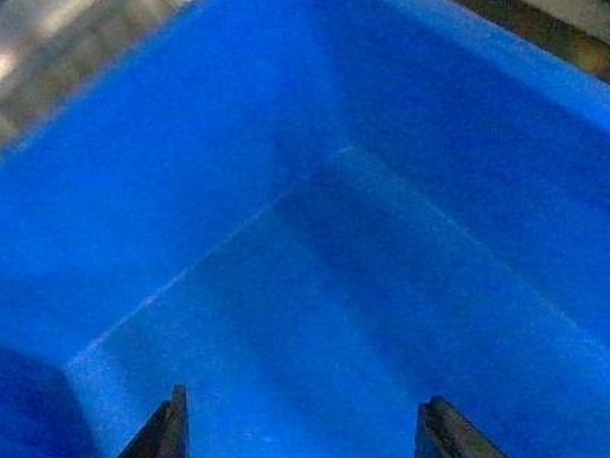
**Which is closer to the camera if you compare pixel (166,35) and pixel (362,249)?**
pixel (166,35)

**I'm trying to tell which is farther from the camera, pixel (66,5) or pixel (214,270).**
pixel (66,5)

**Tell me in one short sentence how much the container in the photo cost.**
The photo doesn't show what the container cost, so I can't tell.

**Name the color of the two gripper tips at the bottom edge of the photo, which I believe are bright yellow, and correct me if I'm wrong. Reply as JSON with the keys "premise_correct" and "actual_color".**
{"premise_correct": false, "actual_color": "black"}

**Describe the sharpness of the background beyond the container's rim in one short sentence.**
The background beyond the rim is blurry, with no clear detail.

